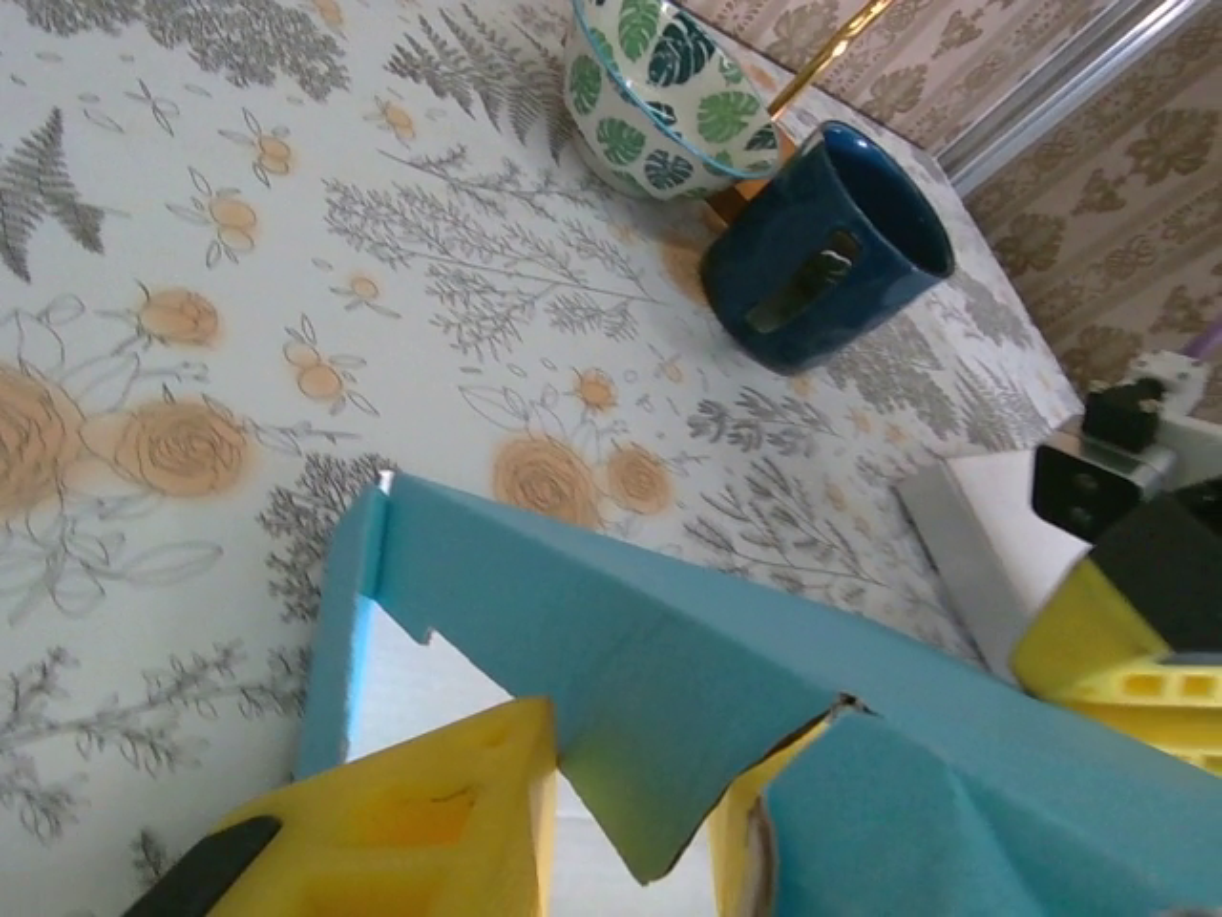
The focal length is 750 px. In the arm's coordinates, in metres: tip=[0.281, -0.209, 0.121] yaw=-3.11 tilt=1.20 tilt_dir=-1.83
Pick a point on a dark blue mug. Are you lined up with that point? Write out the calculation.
Dark blue mug: pixel (842, 239)
Spot straight below the gripper: (631, 732)
Error right in the image ≈ 0.121 m
Error up in the image ≈ 0.218 m
Image right, in the arm's axes = (cos(yaw), sin(yaw)) = (cos(-3.11), sin(-3.11)) = (-1.000, -0.032)
Image up, in the arm's axes = (-sin(yaw), cos(yaw)) = (0.032, -1.000)
Move = error right * image right + error up * image up = 0.121 * (-1.000, -0.032) + 0.218 * (0.032, -1.000) = (-0.114, -0.222) m
Target = tip + move = (0.281, -0.209) + (-0.114, -0.222) = (0.167, -0.431) m
Length of the move = sqrt((-0.114)^2 + (-0.222)^2) = 0.250 m
Lined up (within 0.02 m)? 0.250 >= 0.02, so no
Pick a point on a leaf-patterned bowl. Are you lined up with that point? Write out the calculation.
Leaf-patterned bowl: pixel (638, 148)
Spot straight below the gripper: (631, 732)
Error right in the image ≈ 0.050 m
Error up in the image ≈ 0.270 m
Image right, in the arm's axes = (cos(yaw), sin(yaw)) = (cos(-3.11), sin(-3.11)) = (-1.000, -0.032)
Image up, in the arm's axes = (-sin(yaw), cos(yaw)) = (0.032, -1.000)
Move = error right * image right + error up * image up = 0.050 * (-1.000, -0.032) + 0.270 * (0.032, -1.000) = (-0.041, -0.272) m
Target = tip + move = (0.281, -0.209) + (-0.041, -0.272) = (0.240, -0.481) m
Length of the move = sqrt((-0.041)^2 + (-0.272)^2) = 0.275 m
Lined up (within 0.02 m)? 0.275 >= 0.02, so no
